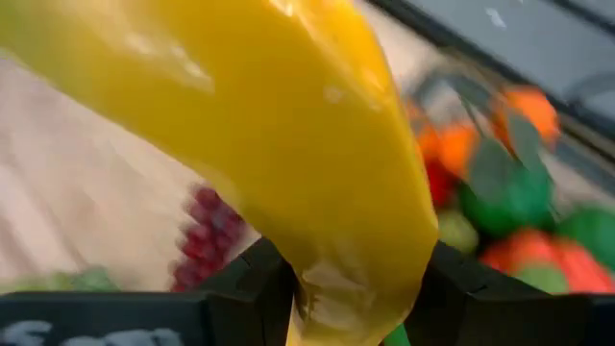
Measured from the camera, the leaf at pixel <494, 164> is 20.5 cm away.
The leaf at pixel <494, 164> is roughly 2.9 cm across.
